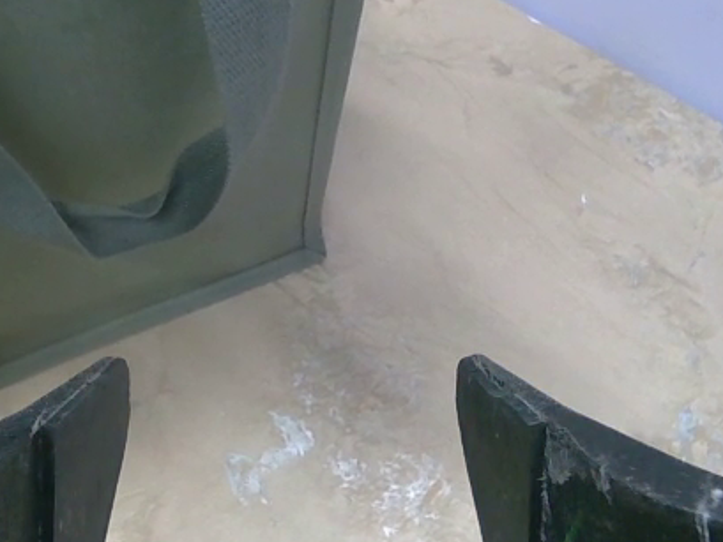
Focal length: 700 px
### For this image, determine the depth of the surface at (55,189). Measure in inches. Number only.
11.2

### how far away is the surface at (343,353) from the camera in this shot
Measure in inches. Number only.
17.6

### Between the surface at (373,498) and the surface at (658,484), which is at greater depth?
surface at (373,498)

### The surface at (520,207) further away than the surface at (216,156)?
yes

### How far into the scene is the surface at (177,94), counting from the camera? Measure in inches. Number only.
10.8

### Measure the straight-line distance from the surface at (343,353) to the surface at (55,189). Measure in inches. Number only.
8.6

